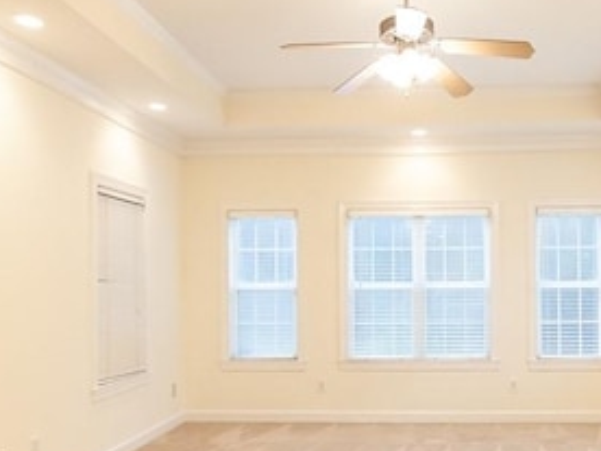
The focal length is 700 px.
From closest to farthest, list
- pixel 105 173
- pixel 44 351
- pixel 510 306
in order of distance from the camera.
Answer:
pixel 44 351 → pixel 105 173 → pixel 510 306

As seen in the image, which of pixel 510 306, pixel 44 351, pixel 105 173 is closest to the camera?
pixel 44 351

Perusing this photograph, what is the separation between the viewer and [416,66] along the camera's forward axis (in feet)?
11.9

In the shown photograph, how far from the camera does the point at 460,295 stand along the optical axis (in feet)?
22.1

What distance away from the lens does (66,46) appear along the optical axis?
4.44 m

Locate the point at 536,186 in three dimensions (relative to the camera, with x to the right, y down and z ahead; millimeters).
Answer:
(2284, -378, 6596)

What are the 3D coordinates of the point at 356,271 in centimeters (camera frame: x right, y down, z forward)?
(57, 46, 694)

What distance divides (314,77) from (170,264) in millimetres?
2226

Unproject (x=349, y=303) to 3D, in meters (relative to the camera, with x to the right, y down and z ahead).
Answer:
(0.50, 0.78, 6.87)

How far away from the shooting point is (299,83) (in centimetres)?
628

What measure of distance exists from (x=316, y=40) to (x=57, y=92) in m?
1.74

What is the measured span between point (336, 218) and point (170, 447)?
2.59 m

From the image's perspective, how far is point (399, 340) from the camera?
6.80 meters

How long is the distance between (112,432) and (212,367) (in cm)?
167

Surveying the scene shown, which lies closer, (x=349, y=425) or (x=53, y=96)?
(x=53, y=96)

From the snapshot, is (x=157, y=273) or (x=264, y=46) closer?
(x=264, y=46)

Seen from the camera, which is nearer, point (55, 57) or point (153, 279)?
point (55, 57)

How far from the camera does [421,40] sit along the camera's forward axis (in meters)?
3.55

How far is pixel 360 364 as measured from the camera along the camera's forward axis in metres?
6.77

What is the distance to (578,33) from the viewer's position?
15.7 feet

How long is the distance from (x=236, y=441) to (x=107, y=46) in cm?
337

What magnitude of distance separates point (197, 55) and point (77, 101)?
96cm

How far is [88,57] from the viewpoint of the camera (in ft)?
15.2
